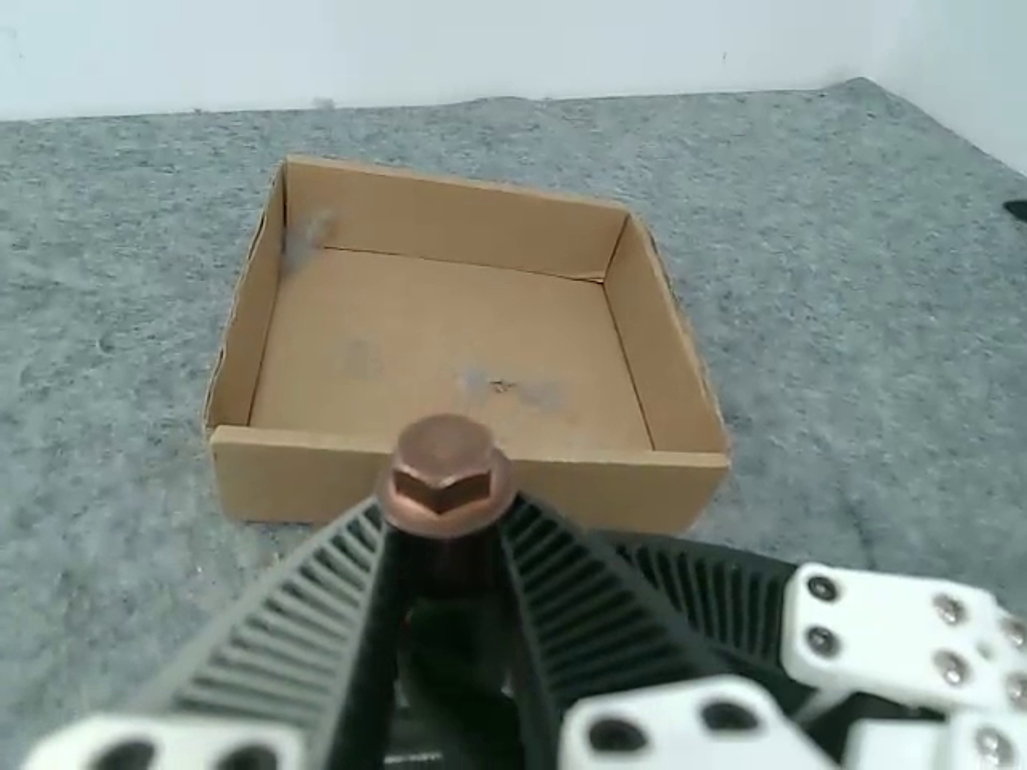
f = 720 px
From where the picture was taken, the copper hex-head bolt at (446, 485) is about 4 inches away.
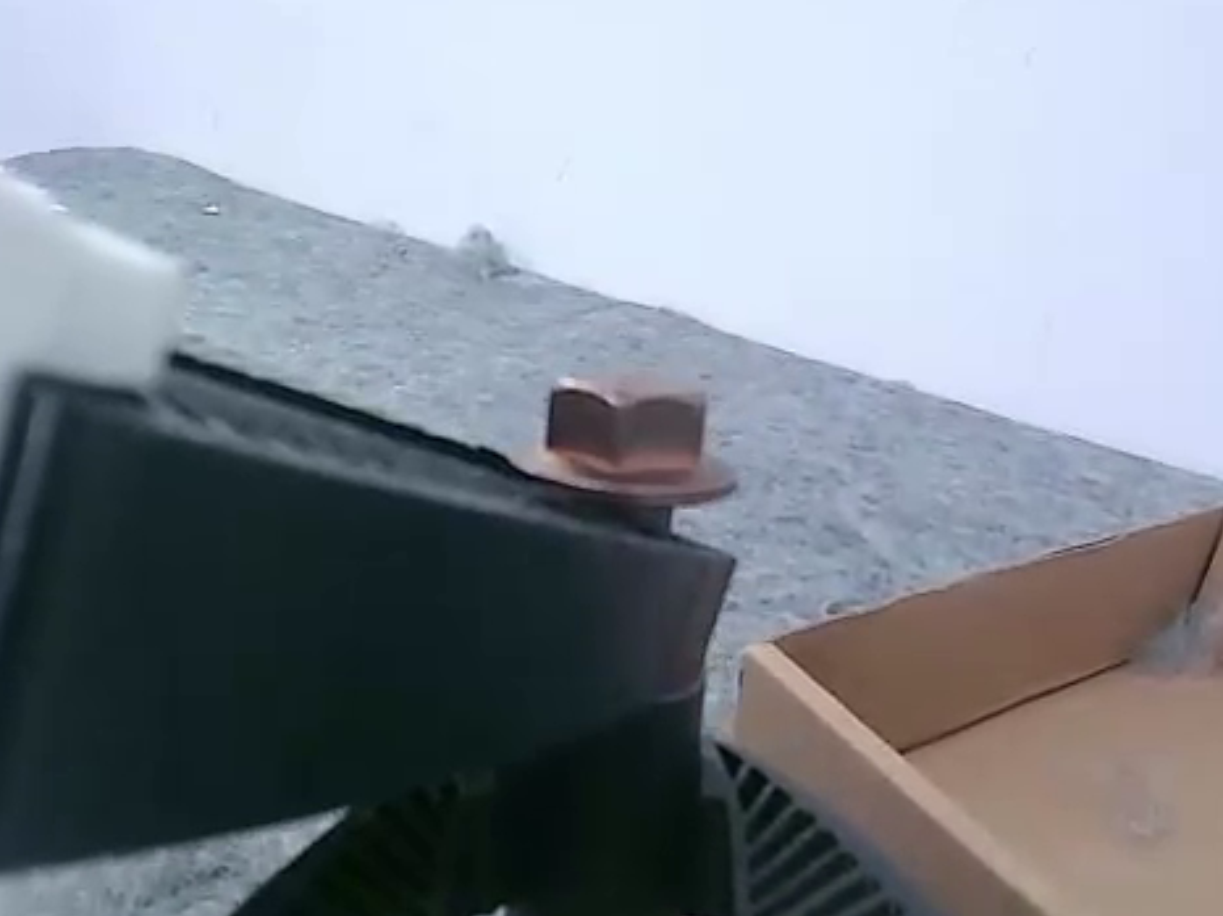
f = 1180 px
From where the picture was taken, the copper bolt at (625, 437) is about 4 inches away.
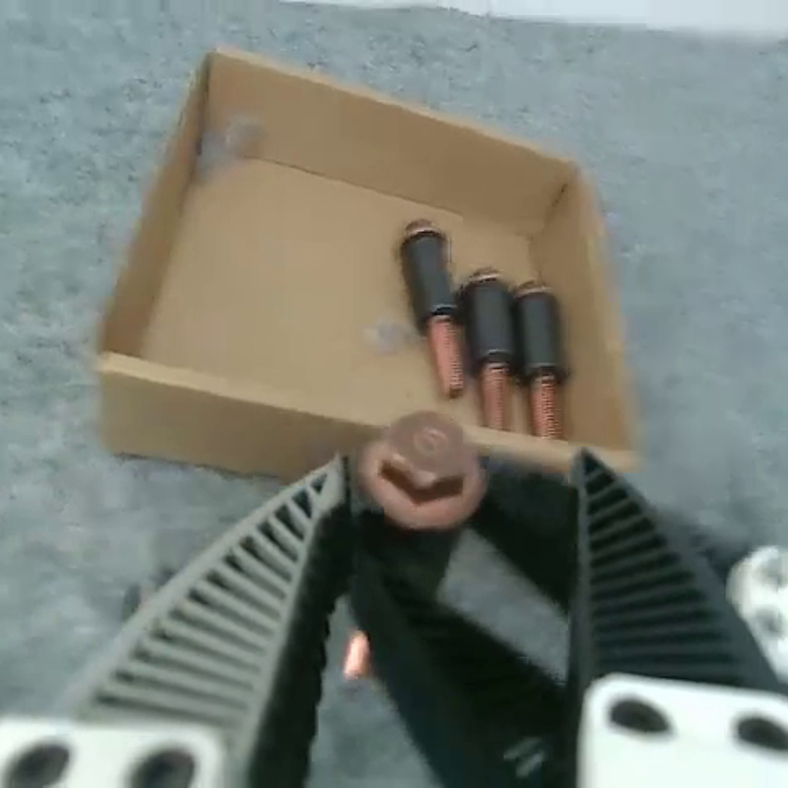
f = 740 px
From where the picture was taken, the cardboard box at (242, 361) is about 11 inches away.
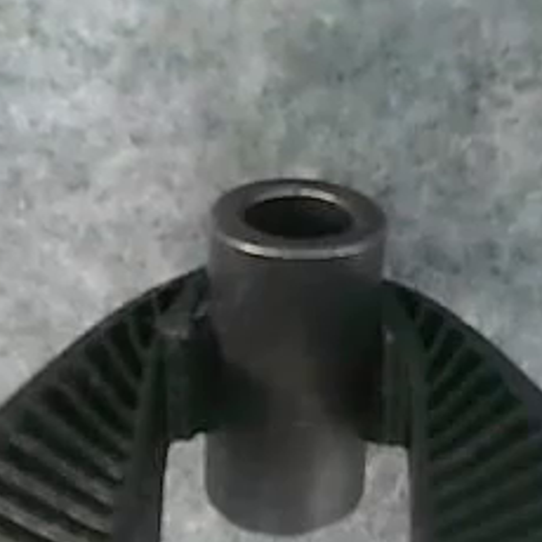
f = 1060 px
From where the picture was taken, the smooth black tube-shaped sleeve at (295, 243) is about 4 inches away.
